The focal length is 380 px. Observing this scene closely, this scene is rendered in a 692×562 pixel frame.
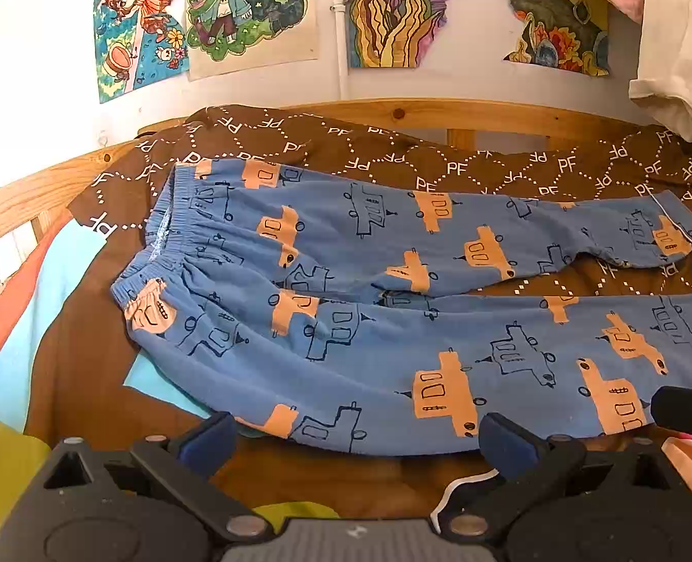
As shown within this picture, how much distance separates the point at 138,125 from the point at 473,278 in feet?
2.55

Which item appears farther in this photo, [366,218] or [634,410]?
[366,218]

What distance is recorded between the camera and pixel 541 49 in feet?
1.88

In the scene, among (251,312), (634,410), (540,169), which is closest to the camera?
(634,410)

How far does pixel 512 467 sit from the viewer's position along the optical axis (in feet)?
0.32

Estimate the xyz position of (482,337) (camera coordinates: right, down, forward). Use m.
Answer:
(0.117, 0.047, 0.307)

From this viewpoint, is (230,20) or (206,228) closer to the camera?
(206,228)

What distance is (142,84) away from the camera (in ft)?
2.19

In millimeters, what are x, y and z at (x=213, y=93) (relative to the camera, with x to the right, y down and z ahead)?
(-271, -389, 674)

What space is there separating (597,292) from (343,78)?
571 millimetres

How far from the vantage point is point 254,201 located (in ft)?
1.24

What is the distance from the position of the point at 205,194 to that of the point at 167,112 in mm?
493

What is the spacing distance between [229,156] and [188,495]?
443 millimetres

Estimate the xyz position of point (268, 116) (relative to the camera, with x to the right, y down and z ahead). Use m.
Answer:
(-0.121, -0.262, 0.548)

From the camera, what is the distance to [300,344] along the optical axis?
29.6 cm

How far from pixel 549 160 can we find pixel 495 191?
0.407 ft

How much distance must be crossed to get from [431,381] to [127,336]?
225 millimetres

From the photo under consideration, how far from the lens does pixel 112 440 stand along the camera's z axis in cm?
17.1

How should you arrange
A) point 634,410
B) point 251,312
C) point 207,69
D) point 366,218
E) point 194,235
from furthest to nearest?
point 207,69
point 366,218
point 194,235
point 251,312
point 634,410

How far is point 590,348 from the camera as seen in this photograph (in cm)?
25.8

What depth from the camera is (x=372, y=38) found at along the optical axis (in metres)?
0.61

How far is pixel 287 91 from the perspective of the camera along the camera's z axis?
26.24 inches

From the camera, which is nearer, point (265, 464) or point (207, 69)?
point (265, 464)
